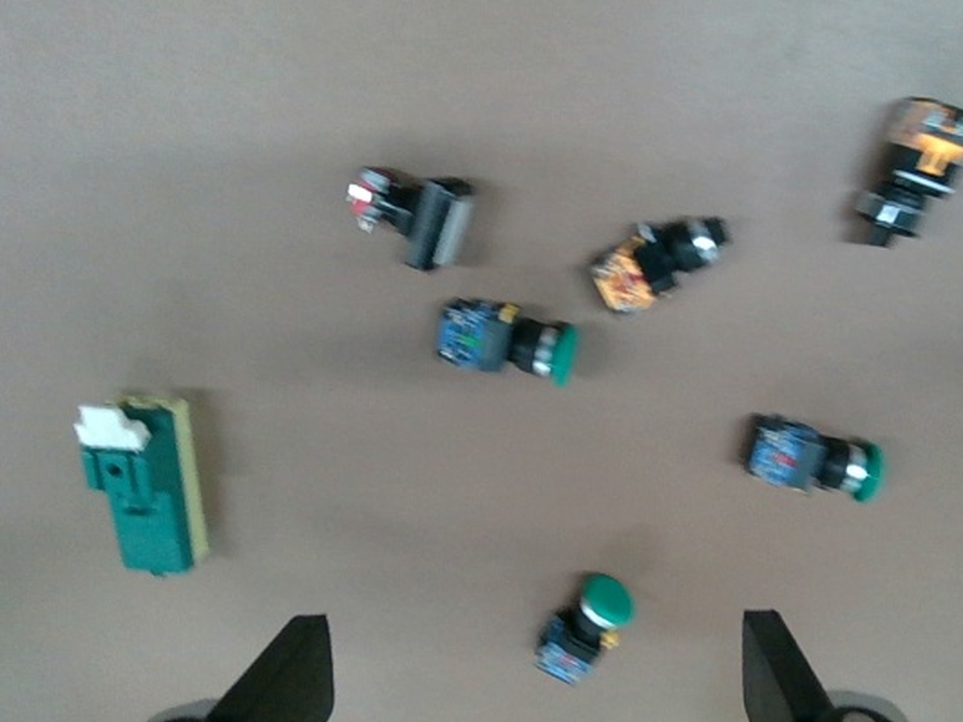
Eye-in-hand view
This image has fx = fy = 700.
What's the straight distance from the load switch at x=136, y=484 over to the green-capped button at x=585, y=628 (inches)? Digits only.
11.9
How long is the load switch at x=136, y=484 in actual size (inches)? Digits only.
4.8
